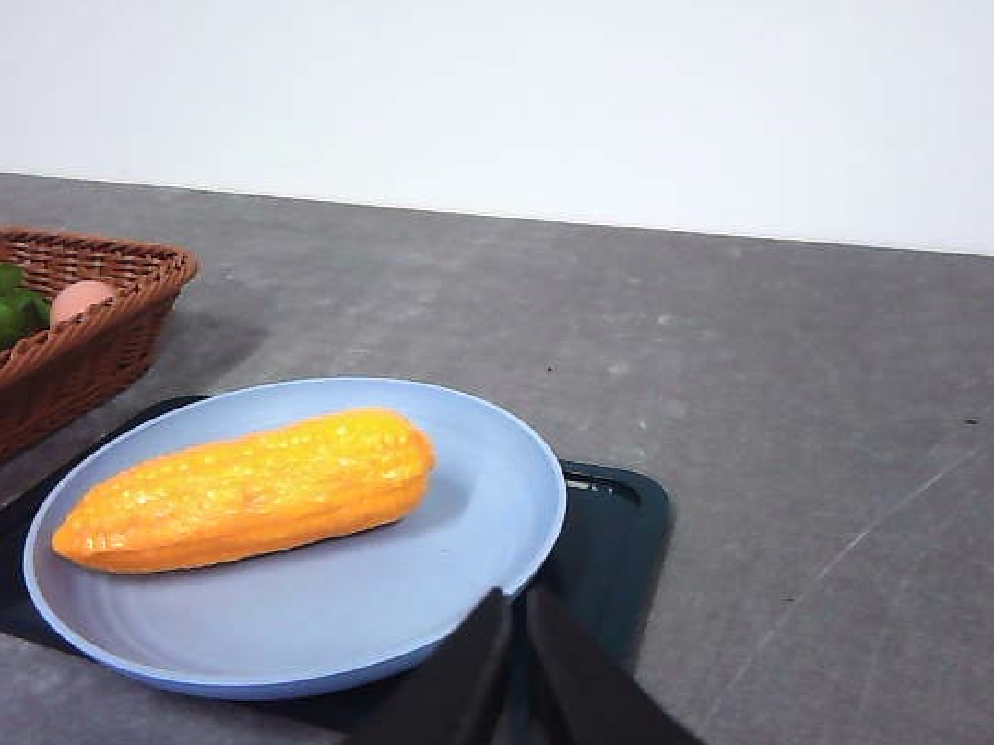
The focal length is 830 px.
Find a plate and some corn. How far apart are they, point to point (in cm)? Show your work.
Plate: at (480, 526), depth ≈ 34.2 cm
Corn: at (248, 487), depth ≈ 30.4 cm
Gap in the image plane ≈ 8.5 cm
Depth gap = 34.2 - 30.4 = 3.8 cm
Total distance = √(gap in the image plane² + depth gap²) = √(8.5² + 3.8²) = 9.3 cm
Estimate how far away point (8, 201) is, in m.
0.762
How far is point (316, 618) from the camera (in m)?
0.296
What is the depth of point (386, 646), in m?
0.284
